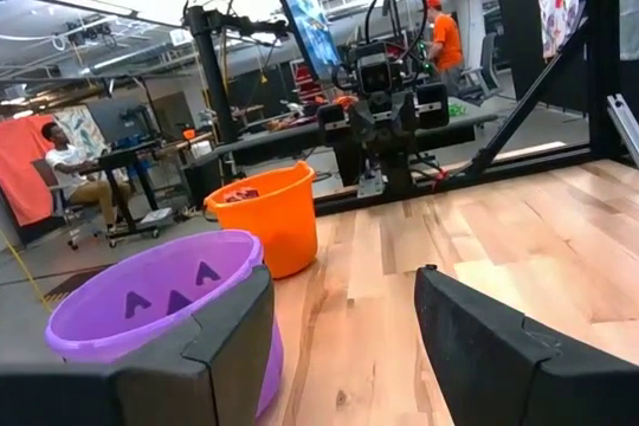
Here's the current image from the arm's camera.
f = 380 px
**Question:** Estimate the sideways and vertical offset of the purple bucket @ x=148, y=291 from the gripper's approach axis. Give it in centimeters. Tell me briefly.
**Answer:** It's 17.7 centimeters left and 15.0 centimeters down.

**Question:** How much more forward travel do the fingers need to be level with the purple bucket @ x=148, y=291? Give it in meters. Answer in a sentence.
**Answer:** Depth-wise, along the approach, the purple bucket @ x=148, y=291 lies in front of the fingers by 0.244 meters.

